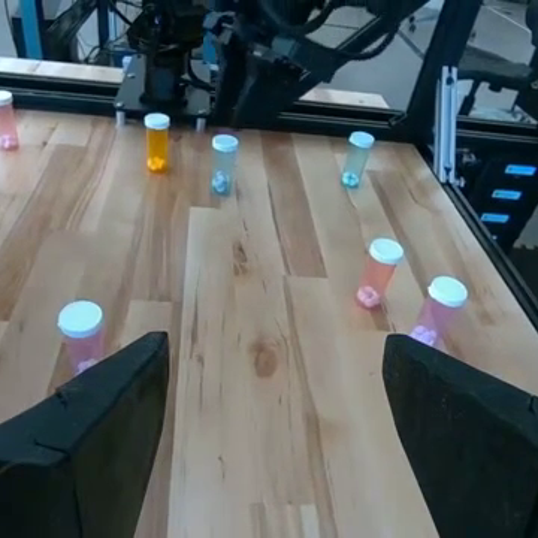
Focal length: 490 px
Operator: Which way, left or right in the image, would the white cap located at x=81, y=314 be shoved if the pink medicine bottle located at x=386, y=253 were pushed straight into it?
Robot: Left
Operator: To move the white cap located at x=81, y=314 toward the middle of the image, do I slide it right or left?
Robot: Right
